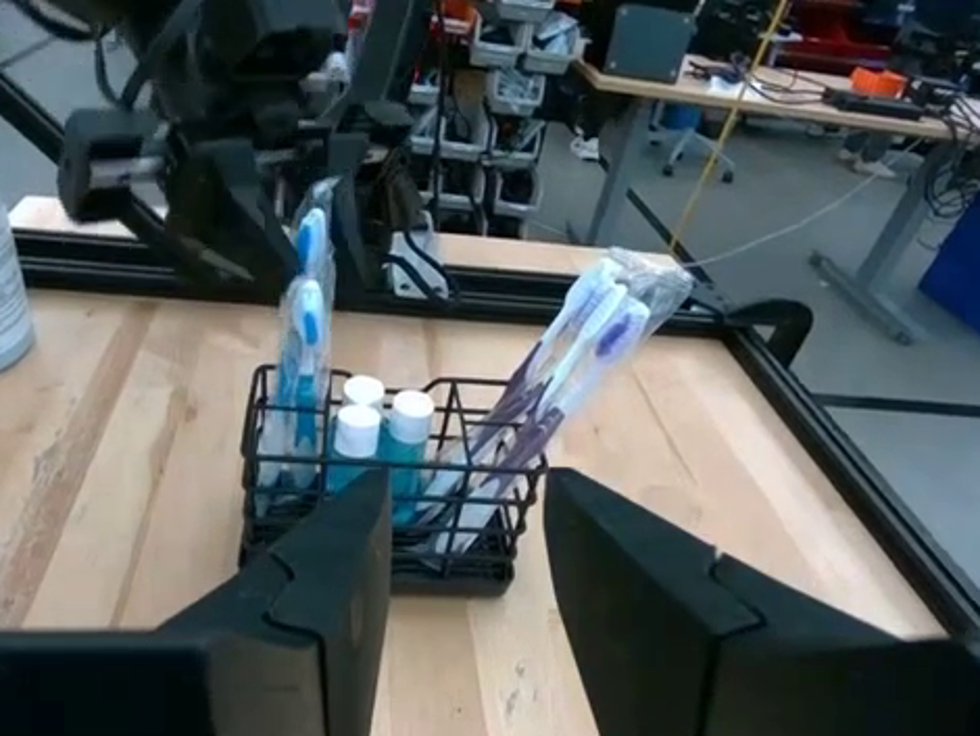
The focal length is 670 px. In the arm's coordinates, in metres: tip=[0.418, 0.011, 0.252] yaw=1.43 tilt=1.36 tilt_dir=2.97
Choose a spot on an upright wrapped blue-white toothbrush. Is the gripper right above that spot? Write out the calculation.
Upright wrapped blue-white toothbrush: pixel (305, 313)
Spot straight below the gripper: below the image
Error right in the image ≈ -0.045 m
Error up in the image ≈ 0.183 m
Image right, in the arm's axes = (cos(yaw), sin(yaw)) = (cos(1.43), sin(1.43)) = (0.140, 0.990)
Image up, in the arm's axes = (-sin(yaw), cos(yaw)) = (-0.990, 0.140)
Move = error right × image right + error up × image up = -0.045 × (0.140, 0.990) + 0.183 × (-0.990, 0.140) = (-0.187, -0.019) m
New position = tip + move = (0.418, 0.011) + (-0.187, -0.019) = (0.231, -0.008) m
Distance to move = √((-0.187)² + (-0.019)²) = 0.188 m
Lined up (within 0.02 m)? 0.188 ≥ 0.02, so no
